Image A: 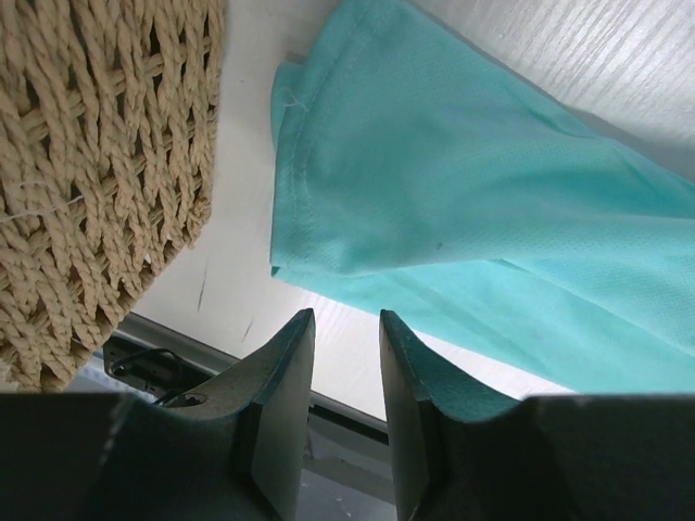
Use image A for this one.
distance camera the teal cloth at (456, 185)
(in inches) The depth is 7.3 inches.
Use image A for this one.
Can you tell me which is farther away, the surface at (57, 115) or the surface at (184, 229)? The surface at (184, 229), I'd say.
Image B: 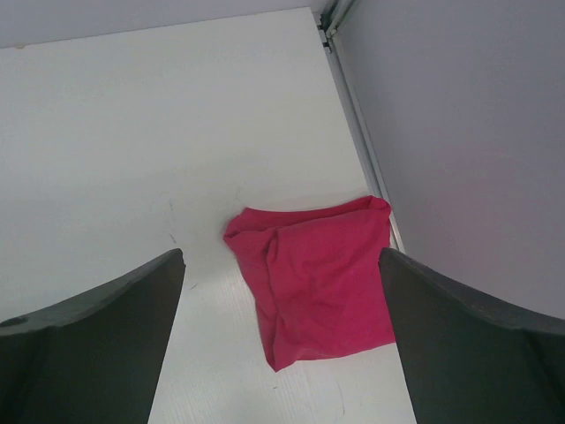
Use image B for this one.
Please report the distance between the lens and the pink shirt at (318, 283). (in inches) I'd estimate 17.6 inches.
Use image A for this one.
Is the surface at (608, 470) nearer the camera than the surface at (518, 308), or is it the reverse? The surface at (608, 470), I think.
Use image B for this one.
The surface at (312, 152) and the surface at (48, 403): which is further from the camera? The surface at (312, 152) is the farther one.
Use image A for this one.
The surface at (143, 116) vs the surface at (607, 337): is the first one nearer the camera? Yes
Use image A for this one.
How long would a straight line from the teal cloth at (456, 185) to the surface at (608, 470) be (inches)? Close to 6.5 inches.
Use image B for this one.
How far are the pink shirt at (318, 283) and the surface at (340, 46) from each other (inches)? My estimate is 15.7 inches.
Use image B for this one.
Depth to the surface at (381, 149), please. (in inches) Maybe 22.3 inches.
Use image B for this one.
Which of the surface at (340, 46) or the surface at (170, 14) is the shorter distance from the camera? The surface at (170, 14) is the nearer one.
